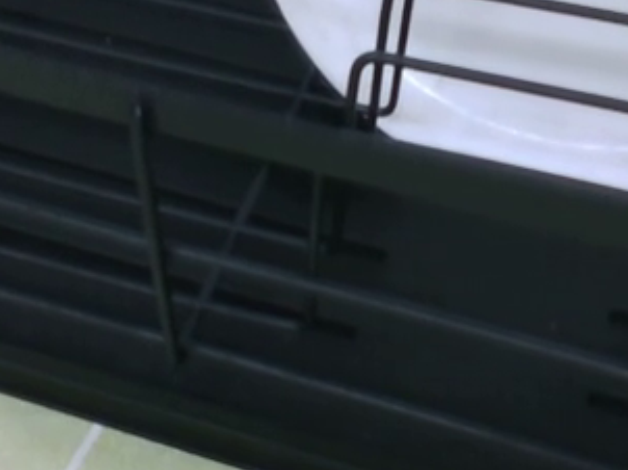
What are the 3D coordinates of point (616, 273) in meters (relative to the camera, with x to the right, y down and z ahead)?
(0.093, 0.012, 0.391)

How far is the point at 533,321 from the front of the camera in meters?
0.382

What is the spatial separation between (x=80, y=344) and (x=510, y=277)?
13.3 cm

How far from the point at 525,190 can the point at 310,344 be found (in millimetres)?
134

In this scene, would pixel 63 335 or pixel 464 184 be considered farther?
pixel 63 335

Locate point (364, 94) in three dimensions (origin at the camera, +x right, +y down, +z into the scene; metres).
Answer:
(0.017, -0.046, 0.415)

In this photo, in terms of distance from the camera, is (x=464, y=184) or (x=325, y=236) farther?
(x=325, y=236)

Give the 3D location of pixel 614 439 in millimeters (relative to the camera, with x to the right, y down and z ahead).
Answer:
(85, 58, 358)

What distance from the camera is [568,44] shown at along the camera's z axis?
1.276 ft

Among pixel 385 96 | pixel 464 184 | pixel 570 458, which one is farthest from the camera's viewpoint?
pixel 385 96

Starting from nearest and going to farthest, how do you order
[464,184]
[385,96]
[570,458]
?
1. [464,184]
2. [570,458]
3. [385,96]

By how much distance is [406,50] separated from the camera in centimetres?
40.5

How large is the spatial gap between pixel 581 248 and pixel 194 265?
121 millimetres

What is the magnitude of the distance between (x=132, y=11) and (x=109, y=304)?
125mm

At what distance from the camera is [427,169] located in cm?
26.3

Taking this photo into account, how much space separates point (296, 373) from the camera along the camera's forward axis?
1.185 feet

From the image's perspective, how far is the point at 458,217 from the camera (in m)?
0.404

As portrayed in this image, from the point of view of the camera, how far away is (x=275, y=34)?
1.486 ft

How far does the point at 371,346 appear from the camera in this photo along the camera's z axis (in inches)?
14.88

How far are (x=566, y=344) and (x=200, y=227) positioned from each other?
119mm

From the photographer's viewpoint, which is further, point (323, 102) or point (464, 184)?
point (323, 102)

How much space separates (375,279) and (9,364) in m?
0.114

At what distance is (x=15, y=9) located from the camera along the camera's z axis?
45.9 cm
